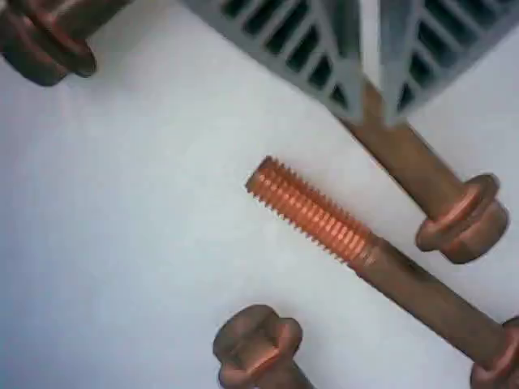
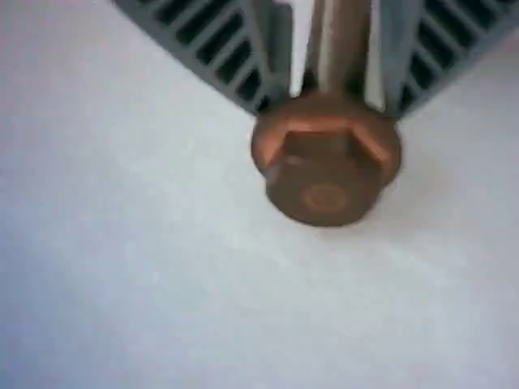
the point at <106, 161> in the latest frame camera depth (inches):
5.6
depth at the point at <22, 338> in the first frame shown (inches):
6.4
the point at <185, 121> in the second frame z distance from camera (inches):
5.5
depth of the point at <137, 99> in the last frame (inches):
5.2
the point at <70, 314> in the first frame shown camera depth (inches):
6.7
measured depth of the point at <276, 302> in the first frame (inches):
7.1
